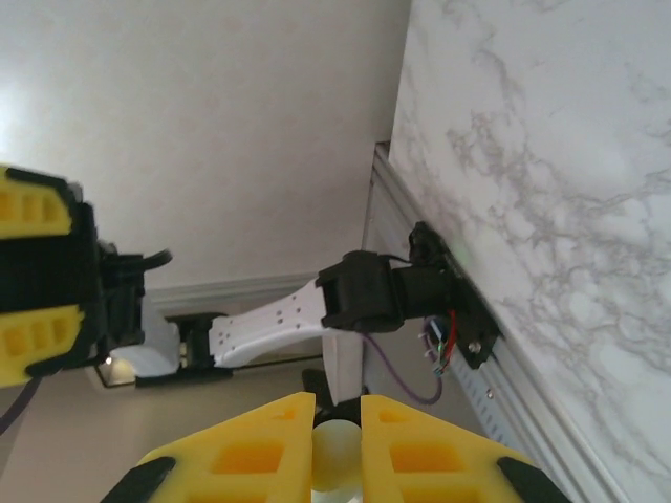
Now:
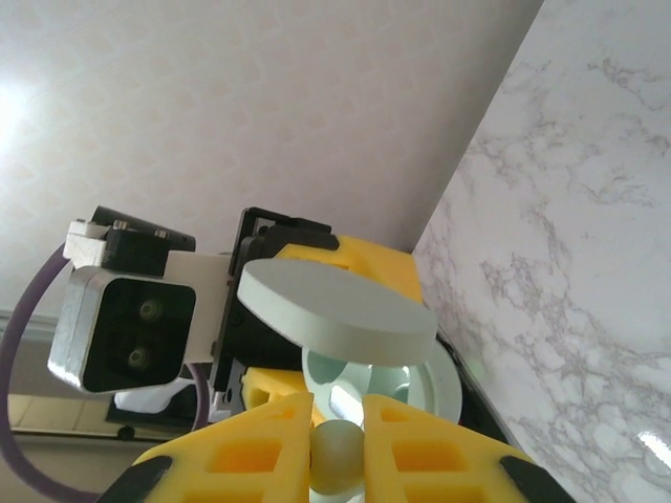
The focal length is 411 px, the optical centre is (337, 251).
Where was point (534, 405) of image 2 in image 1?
[513, 282]
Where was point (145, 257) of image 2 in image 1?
moved
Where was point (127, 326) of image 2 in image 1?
moved
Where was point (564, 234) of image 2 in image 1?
[514, 68]
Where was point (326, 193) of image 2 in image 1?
[278, 102]
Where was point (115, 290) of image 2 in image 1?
moved
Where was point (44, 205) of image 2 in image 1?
hidden
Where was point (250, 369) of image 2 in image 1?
moved
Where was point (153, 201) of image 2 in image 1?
[109, 168]
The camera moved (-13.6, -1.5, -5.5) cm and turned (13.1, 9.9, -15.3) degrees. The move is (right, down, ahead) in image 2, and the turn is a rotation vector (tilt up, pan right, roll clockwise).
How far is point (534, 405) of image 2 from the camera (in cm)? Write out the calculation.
In image 1: (513, 282)
Lens distortion: small
With the camera's turn undone = (513, 282) rotated by (-13.1, -9.9, 15.3) degrees = (415, 412)
Parallax in x = 415 - 534 = -119 px
Pixels from centre = 415 - 337 = 78 px
Depth = (focal length * move right - pixels from centre * move ahead) / parallax = (411 * (-13.6) - 78 * (-5.5)) / (-119) = (-5589.6 - (-429)) / (-119) = -5160.6 / (-119) = 43.4 cm
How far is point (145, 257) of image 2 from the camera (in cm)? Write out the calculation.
In image 1: it moved, so can't triangulate
Depth: about 15.8 cm
